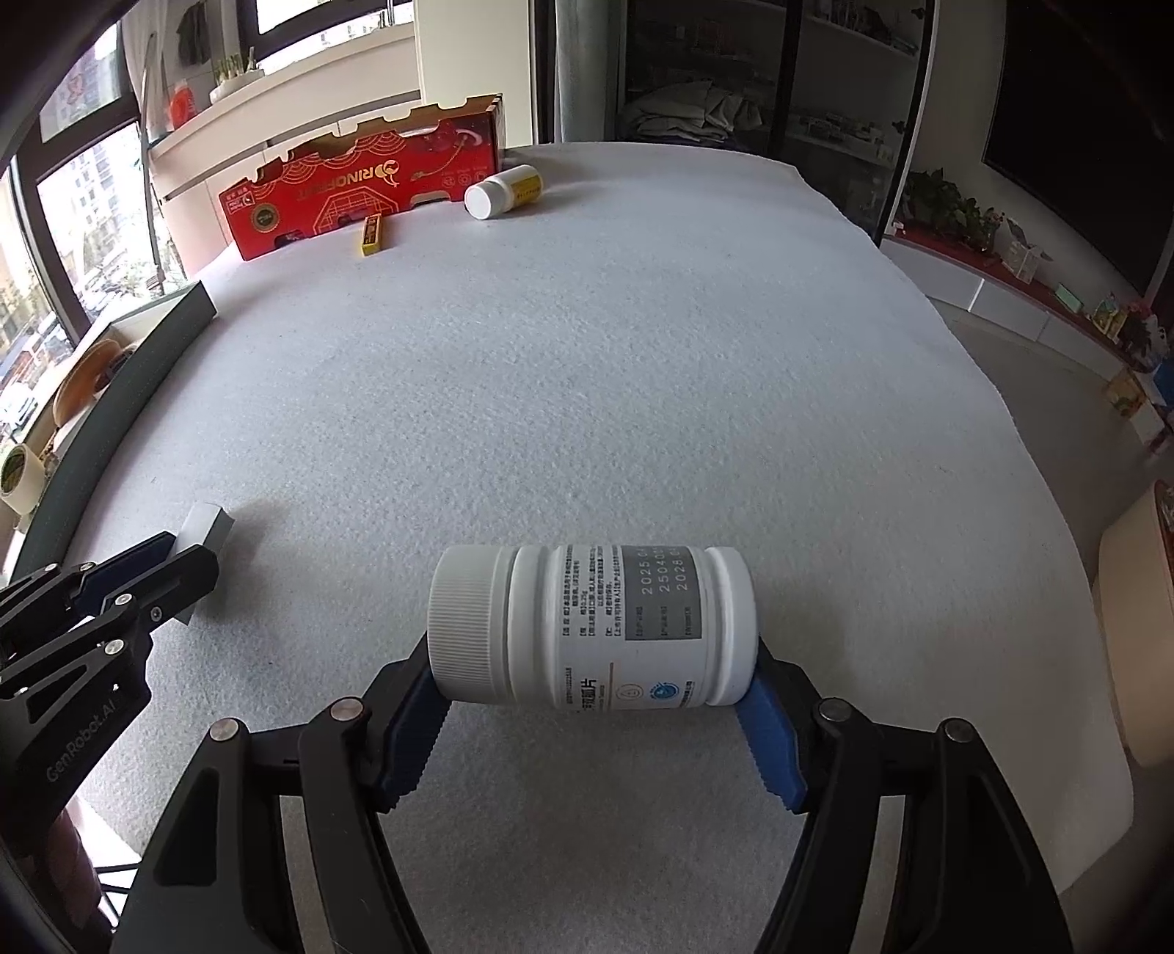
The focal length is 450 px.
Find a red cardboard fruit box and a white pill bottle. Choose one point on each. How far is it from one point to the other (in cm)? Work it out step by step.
Red cardboard fruit box: at (430, 153), depth ≈ 29.2 cm
White pill bottle: at (585, 627), depth ≈ 8.7 cm
Gap across the image ≈ 36.0 cm
Depth gap = 29.2 - 8.7 = 20.5 cm
Straight-line distance = sqrt(gap across the image^2 + depth gap^2) = sqrt(36.0^2 + 20.5^2) = 41.4 cm
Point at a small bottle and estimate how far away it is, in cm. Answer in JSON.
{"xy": [515, 187], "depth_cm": 29.0}
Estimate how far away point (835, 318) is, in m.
0.227
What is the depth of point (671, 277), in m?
0.242
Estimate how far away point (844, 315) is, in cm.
23.1
